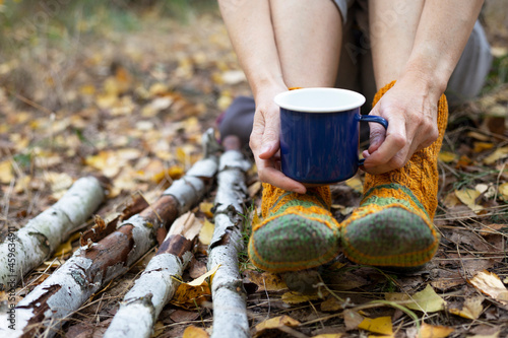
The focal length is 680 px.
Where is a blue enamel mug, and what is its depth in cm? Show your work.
Position in the image: (321, 134)
Edges: (313, 185), (328, 88)
Size in the image = √((328 - 313)² + (185 - 88)²) = 98 px
Physical size ≈ 10.0 cm
Depth = focal length · physical size / size in the image = 680 · 10.0 / 98 = 69.4 cm
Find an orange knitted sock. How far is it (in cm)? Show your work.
Position in the image: (397, 209)
Edges: (375, 264), (444, 95)
Size in the image = √((444 - 375)² + (264 - 95)²) = 183 px
Physical size ≈ 17.4 cm
Depth = focal length · physical size / size in the image = 680 · 17.4 / 183 = 64.7 cm
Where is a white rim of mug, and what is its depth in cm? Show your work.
Position in the image: (320, 109)
Edges: (274, 100), (365, 99)
Size in the image = √((365 - 274)² + (100 - 99)²) = 91 px
Physical size ≈ 9.3 cm
Depth = focal length · physical size / size in the image = 680 · 9.3 / 91 = 69.5 cm
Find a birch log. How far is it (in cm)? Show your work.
Position in the image: (155, 283)
Edges: (123, 336), (194, 217)
Size in the image = √((194 - 123)² + (336 - 217)²) = 139 px
Physical size ≈ 14.5 cm
Depth = focal length · physical size / size in the image = 680 · 14.5 / 139 = 70.9 cm
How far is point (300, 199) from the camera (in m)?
0.711
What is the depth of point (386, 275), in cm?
72.7
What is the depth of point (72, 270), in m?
0.740
